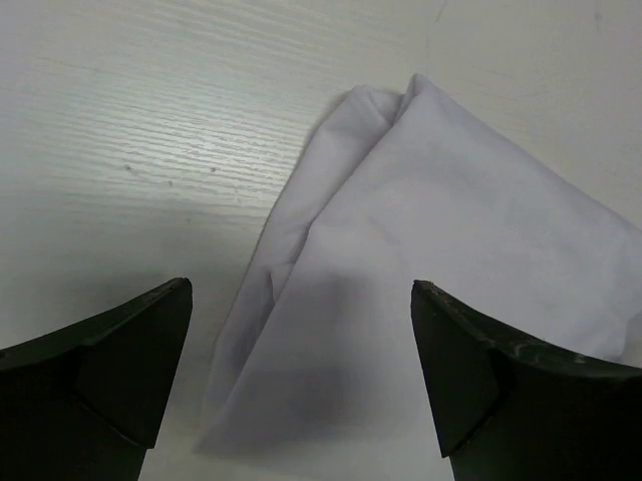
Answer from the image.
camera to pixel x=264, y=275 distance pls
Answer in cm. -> About 19.9cm.
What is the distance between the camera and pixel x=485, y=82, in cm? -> About 22.5cm.
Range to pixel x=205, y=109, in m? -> About 0.182m.
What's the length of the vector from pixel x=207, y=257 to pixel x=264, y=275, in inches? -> About 1.2in.
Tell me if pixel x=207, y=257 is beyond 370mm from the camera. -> No.
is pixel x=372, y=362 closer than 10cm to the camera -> No.
